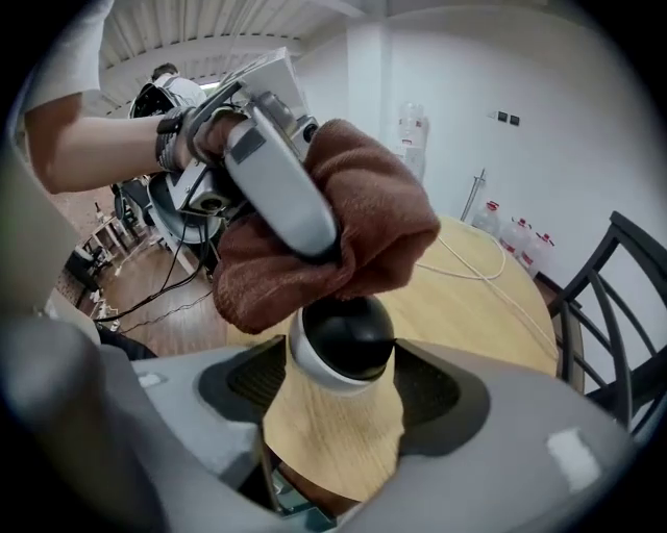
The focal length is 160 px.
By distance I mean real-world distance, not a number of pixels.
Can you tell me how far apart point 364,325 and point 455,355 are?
1.39 inches

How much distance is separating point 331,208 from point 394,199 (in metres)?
0.033

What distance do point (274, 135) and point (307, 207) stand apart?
0.049 m

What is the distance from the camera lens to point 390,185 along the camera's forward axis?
0.245ft

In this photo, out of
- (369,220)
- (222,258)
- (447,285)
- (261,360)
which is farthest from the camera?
(447,285)

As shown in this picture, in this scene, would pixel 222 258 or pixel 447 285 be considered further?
pixel 447 285

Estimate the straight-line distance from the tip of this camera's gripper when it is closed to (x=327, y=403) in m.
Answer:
0.082

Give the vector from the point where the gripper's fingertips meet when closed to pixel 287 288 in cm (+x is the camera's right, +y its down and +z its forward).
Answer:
(-2.1, -3.9, -2.0)

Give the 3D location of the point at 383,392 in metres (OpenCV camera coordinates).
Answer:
(0.046, 0.127, 0.126)

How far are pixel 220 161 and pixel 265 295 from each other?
5.02 inches

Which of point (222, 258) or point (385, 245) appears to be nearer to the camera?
point (385, 245)

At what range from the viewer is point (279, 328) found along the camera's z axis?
0.181 m

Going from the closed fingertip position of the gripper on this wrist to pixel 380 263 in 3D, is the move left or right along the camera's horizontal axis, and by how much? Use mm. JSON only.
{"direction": "right", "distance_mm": 33}

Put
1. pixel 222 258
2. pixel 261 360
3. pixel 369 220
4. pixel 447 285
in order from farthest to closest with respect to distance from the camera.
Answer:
1. pixel 447 285
2. pixel 222 258
3. pixel 369 220
4. pixel 261 360

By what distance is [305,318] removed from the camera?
0.065 m

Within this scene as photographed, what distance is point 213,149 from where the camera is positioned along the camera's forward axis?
0.328 ft

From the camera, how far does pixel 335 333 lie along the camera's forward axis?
0.058m

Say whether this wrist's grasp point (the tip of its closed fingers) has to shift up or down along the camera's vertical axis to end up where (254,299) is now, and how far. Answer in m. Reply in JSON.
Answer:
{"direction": "up", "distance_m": 0.032}

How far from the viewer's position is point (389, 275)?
0.091 metres

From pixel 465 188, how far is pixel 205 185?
1.946m

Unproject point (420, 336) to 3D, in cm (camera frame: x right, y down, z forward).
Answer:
(10.0, 8.7, 16.5)

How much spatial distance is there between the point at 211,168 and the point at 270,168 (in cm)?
8.4

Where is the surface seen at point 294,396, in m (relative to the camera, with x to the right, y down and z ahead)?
(-0.041, 0.130, 0.126)

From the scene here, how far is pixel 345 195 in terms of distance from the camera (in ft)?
0.263

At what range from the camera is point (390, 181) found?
76 mm

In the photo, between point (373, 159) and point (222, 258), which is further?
point (222, 258)

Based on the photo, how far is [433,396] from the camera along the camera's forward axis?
1.47 inches
